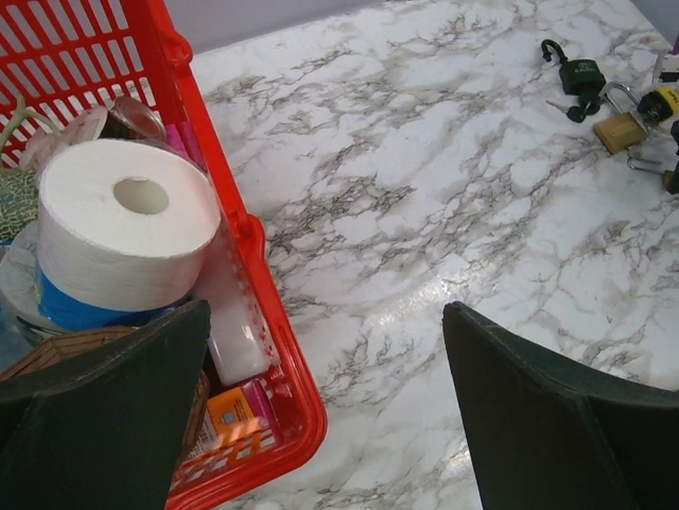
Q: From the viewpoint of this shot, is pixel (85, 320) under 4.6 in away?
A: no
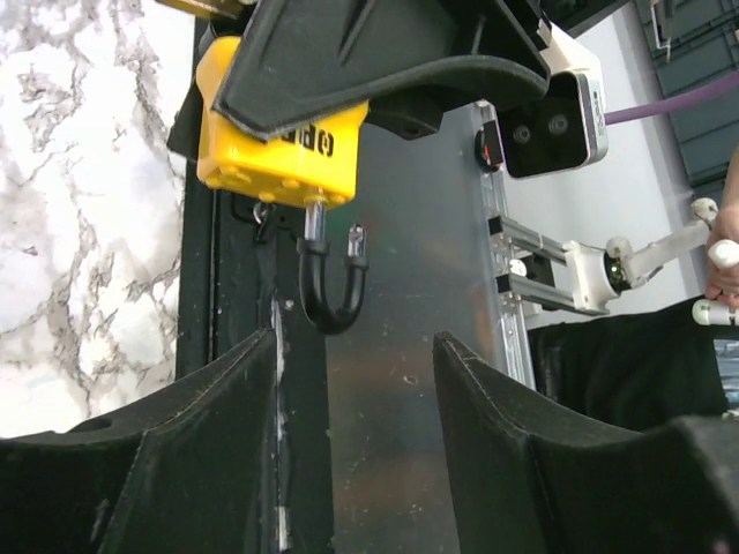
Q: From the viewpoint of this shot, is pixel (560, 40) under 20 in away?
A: yes
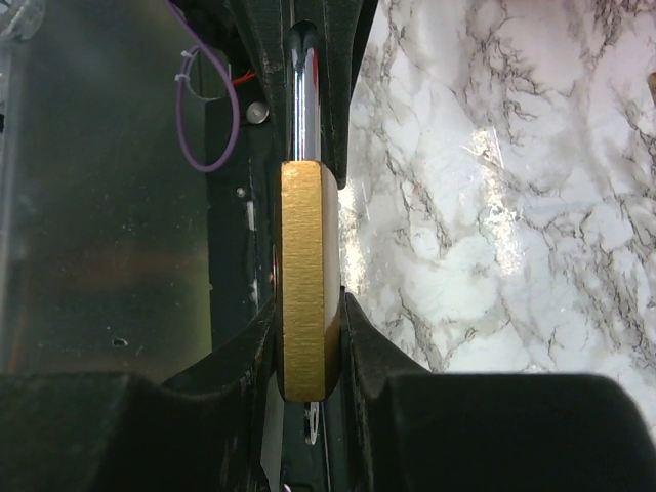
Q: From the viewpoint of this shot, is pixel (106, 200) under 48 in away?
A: yes
